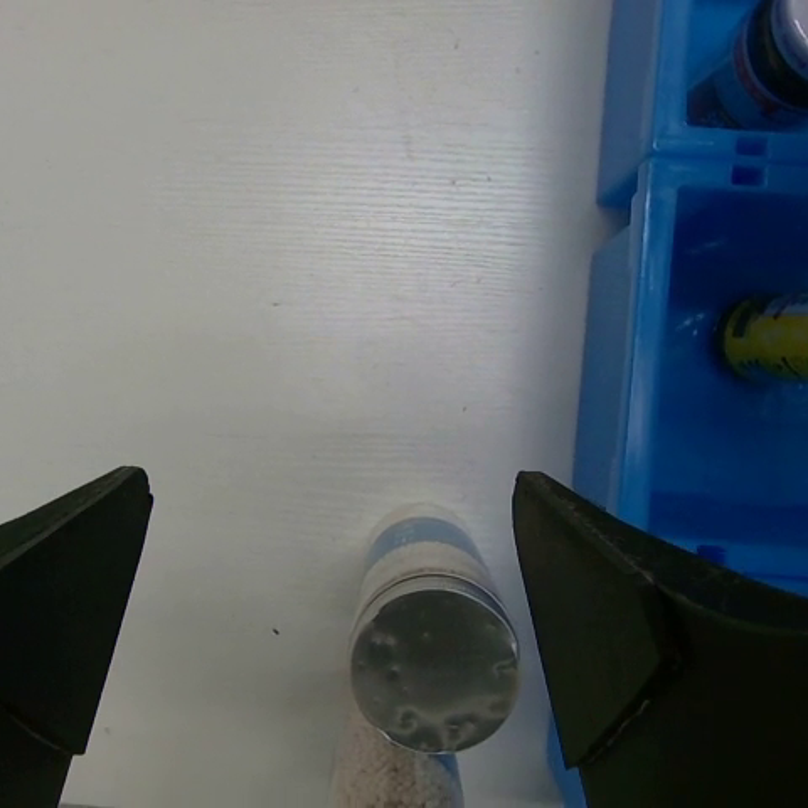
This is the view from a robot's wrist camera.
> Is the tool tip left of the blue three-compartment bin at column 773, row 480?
yes
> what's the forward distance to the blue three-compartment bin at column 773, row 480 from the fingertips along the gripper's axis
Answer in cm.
11 cm
